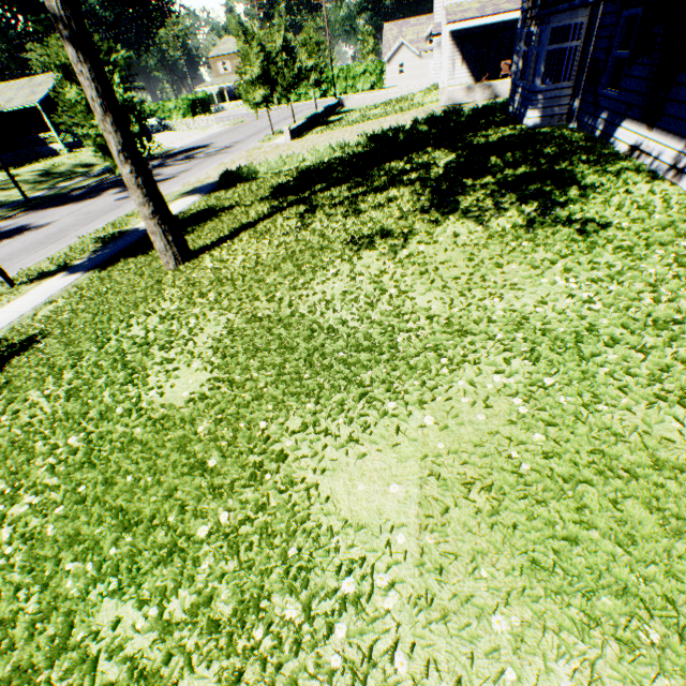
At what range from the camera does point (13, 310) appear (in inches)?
371

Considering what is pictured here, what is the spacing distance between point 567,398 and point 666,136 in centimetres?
680

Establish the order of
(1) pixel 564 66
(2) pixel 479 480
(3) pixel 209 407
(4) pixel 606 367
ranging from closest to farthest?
(2) pixel 479 480
(4) pixel 606 367
(3) pixel 209 407
(1) pixel 564 66

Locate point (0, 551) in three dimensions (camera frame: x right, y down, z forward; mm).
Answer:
(-3420, 2082, 3426)

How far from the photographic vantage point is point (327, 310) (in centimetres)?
550

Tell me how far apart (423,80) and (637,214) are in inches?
2453

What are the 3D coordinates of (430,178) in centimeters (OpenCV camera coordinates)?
(236, -444, 925)

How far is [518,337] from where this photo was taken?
4070mm

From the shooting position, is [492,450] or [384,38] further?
[384,38]

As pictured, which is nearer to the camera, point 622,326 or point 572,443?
point 572,443

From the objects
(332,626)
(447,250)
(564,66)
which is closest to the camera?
(332,626)

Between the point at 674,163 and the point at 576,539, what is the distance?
755 cm

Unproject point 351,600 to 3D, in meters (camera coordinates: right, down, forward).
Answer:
(0.06, 1.81, 2.41)

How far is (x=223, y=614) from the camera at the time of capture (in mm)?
2555

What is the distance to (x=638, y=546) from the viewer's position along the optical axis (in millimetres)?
2254

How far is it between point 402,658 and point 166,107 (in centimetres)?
7497

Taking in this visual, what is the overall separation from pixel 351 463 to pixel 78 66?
8.88m

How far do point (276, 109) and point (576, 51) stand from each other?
50480 mm

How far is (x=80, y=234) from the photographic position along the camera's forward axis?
1462 centimetres

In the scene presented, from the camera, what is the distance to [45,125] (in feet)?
124

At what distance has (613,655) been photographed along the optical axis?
1.97 meters

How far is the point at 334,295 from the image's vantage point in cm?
579

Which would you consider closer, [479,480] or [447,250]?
[479,480]
